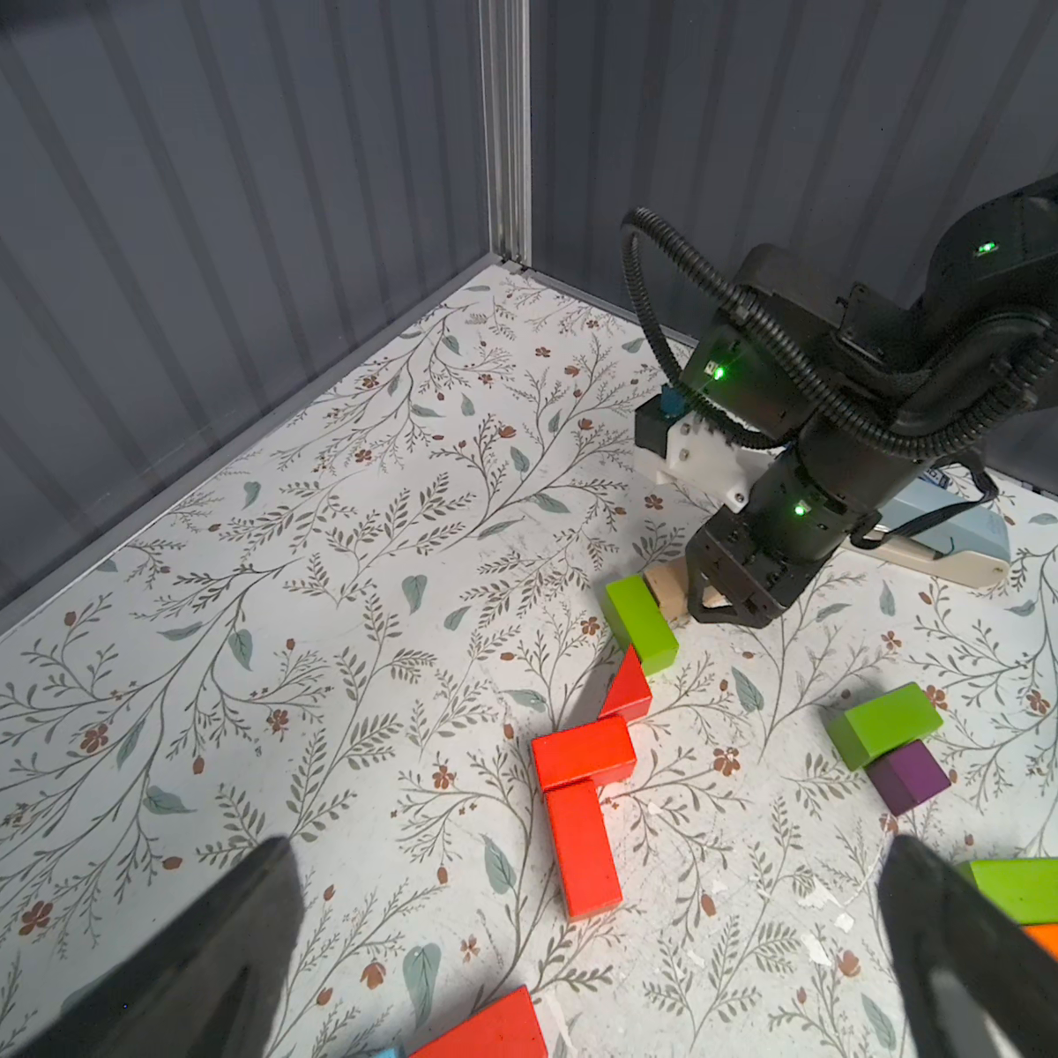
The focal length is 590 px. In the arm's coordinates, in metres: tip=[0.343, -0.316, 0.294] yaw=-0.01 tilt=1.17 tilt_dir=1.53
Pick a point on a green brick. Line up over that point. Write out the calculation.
Green brick: pixel (1037, 894)
Going straight down, the gripper lands at: (555, 1002)
Gap right in the picture: about 0.265 m
Gap up in the picture: about 0.043 m
Picture right, in the arm's axes = (cos(yaw), sin(yaw)) = (cos(-0.01), sin(-0.01)) = (1.000, -0.010)
Picture up, in the arm's axes = (-sin(yaw), cos(yaw)) = (0.010, 1.000)
Move = gap right * picture right + gap up * picture up = 0.265 * (1.000, -0.010) + 0.043 * (0.010, 1.000) = (0.265, 0.040) m
Target = tip + move = (0.343, -0.316) + (0.265, 0.040) = (0.608, -0.276) m
Length of the move = sqrt(0.265^2 + 0.040^2) = 0.268 m
Already lined up (within 0.02 m)? 0.268 >= 0.02, so no
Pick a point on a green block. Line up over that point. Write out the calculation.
Green block: pixel (896, 718)
Going straight down, the gripper lands at: (555, 1002)
Gap right in the picture: about 0.214 m
Gap up in the picture: about 0.135 m
Picture right, in the arm's axes = (cos(yaw), sin(yaw)) = (cos(-0.01), sin(-0.01)) = (1.000, -0.010)
Picture up, in the arm's axes = (-sin(yaw), cos(yaw)) = (0.010, 1.000)
Move = gap right * picture right + gap up * picture up = 0.214 * (1.000, -0.010) + 0.135 * (0.010, 1.000) = (0.215, 0.133) m
Target = tip + move = (0.343, -0.316) + (0.215, 0.133) = (0.558, -0.183) m
Length of the move = sqrt(0.215^2 + 0.133^2) = 0.253 m
Already lined up (within 0.02 m)? 0.253 >= 0.02, so no
